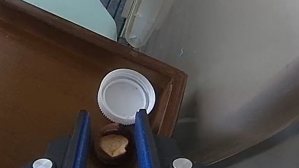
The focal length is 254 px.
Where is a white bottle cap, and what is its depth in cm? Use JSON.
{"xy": [127, 97], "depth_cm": 13.1}
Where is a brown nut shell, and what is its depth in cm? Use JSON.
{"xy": [113, 146], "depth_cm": 11.9}
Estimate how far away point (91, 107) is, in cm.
13.4
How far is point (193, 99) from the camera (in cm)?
16.2
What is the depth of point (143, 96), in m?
0.132
